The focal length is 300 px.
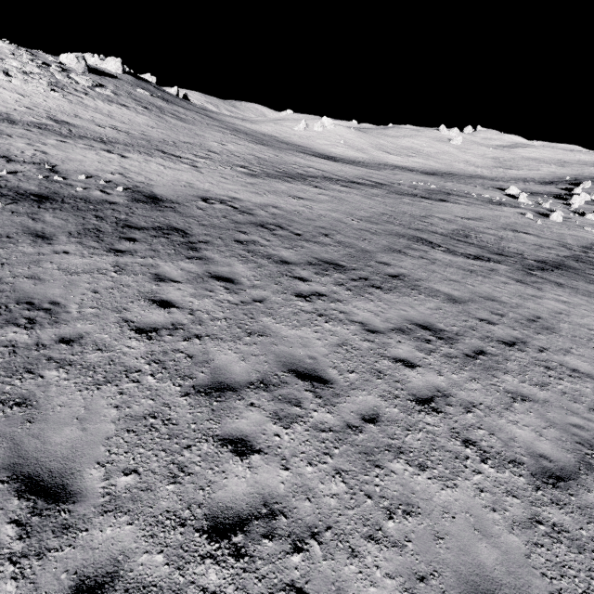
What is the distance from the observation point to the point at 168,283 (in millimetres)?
7965

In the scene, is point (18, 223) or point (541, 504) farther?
point (18, 223)

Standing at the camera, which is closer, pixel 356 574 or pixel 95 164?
pixel 356 574

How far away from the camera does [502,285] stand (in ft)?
38.8

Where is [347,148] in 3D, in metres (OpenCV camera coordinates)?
(11.12, -32.76, 65.31)

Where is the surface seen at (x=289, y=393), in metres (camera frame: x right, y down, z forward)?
(-0.14, 1.78, 5.45)

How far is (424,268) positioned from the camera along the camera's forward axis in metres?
12.0

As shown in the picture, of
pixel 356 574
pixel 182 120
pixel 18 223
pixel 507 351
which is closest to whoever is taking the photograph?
pixel 356 574

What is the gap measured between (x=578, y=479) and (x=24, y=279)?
1184 cm

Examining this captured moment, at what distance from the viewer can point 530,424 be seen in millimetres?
5770

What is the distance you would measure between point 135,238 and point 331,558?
395 inches

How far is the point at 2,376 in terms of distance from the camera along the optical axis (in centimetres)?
479

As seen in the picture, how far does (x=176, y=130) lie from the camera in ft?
112

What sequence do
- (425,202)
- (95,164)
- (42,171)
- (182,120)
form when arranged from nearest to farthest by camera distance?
1. (42,171)
2. (95,164)
3. (425,202)
4. (182,120)

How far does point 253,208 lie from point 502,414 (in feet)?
43.8

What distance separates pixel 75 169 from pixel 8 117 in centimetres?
1372

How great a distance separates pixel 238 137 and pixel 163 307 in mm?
40633

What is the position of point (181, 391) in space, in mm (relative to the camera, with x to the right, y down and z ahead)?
(-1989, 1622, 5113)

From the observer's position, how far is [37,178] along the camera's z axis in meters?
13.7

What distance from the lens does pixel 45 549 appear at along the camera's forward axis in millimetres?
3139

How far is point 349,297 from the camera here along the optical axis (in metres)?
8.94

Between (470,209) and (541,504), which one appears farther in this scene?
(470,209)

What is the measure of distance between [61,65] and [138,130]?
982 inches
